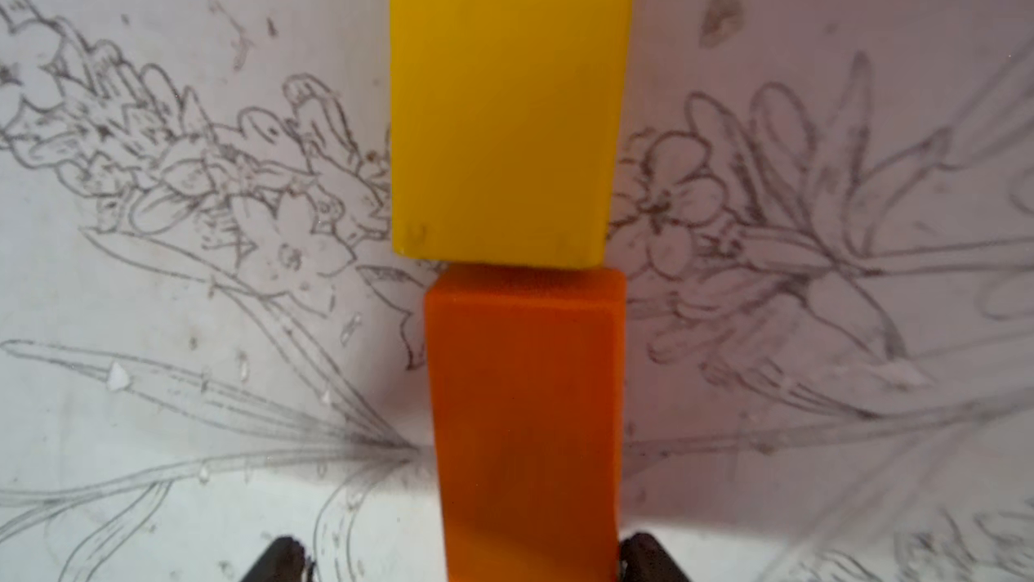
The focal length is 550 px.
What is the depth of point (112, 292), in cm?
10.1
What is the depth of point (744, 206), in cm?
8.4
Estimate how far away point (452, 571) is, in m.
0.090
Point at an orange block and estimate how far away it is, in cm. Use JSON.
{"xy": [521, 329], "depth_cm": 7.5}
